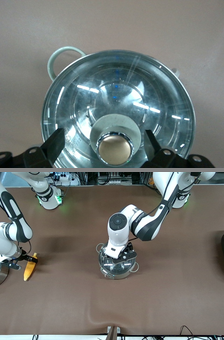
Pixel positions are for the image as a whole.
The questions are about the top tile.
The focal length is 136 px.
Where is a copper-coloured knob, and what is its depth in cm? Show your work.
Location: (115, 148)
Endpoints: (102, 140), (127, 159)
Size in the image = sqrt((127 - 102)**2 + (159 - 140)**2) = 31 px
Physical size ~ 3.6 cm
Distance from the camera = focal length * physical size / size in the image = 136 * 3.6 / 31 = 15.8 cm
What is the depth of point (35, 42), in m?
0.336
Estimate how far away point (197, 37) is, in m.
0.313
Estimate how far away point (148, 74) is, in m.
0.222
